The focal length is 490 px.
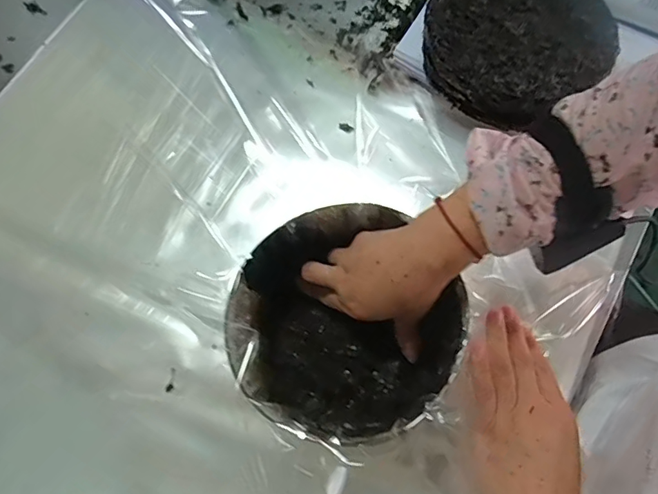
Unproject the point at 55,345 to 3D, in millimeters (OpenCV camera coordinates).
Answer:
(-259, 96, 505)

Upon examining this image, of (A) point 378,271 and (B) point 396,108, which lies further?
(B) point 396,108

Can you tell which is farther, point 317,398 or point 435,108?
point 435,108

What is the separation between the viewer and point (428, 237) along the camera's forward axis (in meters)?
0.346

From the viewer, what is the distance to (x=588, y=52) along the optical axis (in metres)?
0.506

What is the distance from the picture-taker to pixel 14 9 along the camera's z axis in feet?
2.384

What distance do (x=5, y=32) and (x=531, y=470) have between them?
0.813 meters

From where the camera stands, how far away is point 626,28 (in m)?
0.568

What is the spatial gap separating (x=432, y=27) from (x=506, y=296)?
0.316 meters

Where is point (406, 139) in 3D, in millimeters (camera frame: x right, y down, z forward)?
(90, -120, 548)

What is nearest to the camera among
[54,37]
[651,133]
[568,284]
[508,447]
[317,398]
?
[651,133]

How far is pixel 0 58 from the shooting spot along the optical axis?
70.4cm

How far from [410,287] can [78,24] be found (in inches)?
23.39

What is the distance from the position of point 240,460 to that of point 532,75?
0.495m

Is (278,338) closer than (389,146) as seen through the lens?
Yes

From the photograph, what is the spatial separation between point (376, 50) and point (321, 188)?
219 millimetres

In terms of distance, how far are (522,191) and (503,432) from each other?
176mm

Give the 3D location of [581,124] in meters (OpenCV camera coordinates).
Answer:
(0.161, -0.078, 0.296)

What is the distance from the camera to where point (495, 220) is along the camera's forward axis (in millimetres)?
314

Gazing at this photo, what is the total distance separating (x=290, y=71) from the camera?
60.9cm

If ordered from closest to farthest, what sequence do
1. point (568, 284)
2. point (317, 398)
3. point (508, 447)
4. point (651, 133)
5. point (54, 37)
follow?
point (651, 133)
point (508, 447)
point (317, 398)
point (568, 284)
point (54, 37)

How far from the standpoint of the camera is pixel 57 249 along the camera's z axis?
0.548 metres

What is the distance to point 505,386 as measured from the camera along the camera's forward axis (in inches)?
14.22
